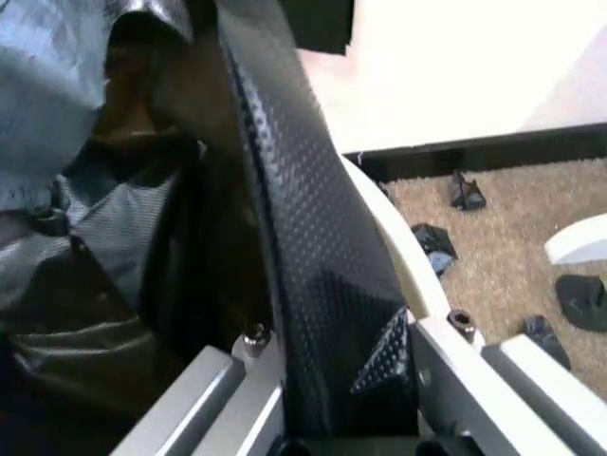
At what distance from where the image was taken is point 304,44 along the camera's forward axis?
307mm

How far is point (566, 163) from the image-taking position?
1.570ft

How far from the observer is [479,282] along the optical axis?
415mm

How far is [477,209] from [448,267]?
9.7 cm

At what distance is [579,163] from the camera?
1.564 feet

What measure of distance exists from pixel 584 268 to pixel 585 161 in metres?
0.16

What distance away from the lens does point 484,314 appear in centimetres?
39.4

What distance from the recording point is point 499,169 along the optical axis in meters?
0.49

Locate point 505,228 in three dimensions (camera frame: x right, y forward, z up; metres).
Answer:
(0.303, 0.449, 0.002)

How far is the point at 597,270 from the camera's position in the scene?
0.40 metres

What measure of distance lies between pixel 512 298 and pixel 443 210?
12.8 centimetres

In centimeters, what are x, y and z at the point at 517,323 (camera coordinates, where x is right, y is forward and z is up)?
(27.6, 38.7, -8.9)

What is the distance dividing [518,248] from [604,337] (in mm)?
117

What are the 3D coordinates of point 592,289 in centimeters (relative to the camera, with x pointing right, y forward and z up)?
(37.7, 39.2, -5.7)

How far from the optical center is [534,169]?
1.579ft

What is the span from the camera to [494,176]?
0.48 m

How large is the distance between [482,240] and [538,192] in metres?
0.12
